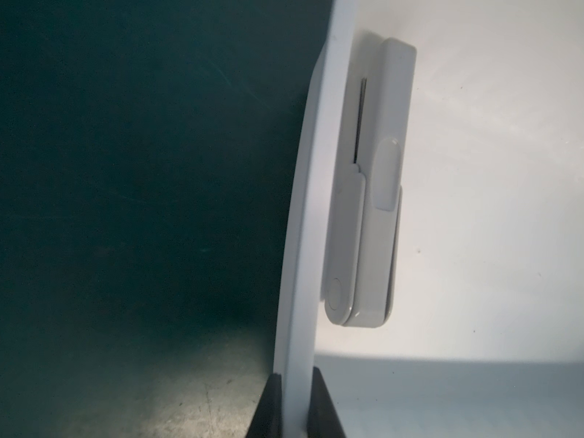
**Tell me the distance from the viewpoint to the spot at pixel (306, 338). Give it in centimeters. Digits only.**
6.6

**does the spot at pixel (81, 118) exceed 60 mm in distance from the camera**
Yep

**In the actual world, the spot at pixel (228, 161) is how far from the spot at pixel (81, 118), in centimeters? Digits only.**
7.1

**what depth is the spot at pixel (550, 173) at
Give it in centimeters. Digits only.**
19.3

